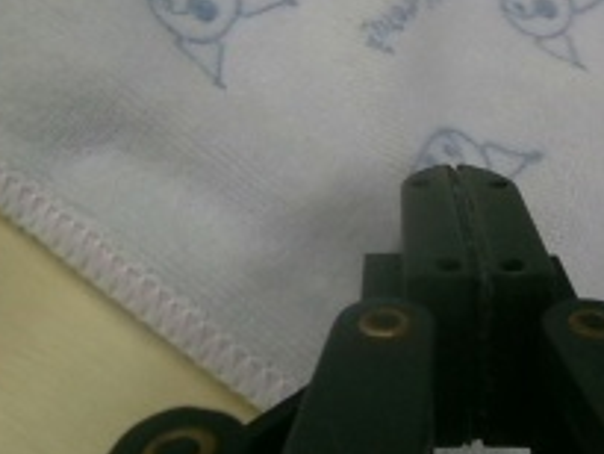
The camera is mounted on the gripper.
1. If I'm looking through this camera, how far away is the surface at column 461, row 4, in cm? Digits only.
16.2
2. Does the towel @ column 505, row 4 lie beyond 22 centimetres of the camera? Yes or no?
No.
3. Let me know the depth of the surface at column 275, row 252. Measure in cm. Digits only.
12.2
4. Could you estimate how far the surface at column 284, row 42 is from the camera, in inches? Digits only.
5.7
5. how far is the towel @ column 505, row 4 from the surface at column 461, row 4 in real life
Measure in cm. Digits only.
1.4
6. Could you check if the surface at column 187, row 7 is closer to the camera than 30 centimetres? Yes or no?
Yes.
